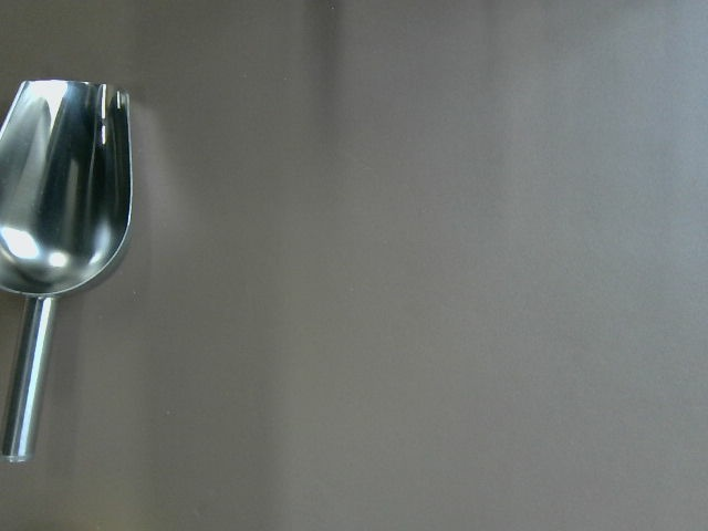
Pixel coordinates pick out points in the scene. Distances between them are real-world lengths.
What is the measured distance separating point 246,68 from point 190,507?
29.9 centimetres

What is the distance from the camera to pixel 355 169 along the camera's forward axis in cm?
34.8

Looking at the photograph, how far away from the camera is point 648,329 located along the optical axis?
349mm

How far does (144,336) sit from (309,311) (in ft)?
0.368

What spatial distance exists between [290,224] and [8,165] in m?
0.182

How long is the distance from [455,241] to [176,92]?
0.215 meters

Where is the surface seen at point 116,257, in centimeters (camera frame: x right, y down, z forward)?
(-15.4, -0.4, 33.0)

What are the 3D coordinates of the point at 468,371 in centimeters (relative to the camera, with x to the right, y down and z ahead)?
(7.7, 7.3, 34.7)

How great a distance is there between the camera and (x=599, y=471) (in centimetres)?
34.8

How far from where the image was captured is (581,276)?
349 millimetres

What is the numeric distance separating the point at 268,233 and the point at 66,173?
13.5 centimetres

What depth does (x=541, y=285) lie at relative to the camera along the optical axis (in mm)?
349

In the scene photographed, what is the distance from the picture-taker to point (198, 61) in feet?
1.139

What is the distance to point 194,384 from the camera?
0.345 m

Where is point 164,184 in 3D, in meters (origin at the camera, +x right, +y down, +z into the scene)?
(-0.130, -0.054, 0.347)

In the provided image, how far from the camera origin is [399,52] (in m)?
0.349

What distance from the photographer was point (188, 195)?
347 millimetres

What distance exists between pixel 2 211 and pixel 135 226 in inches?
3.07
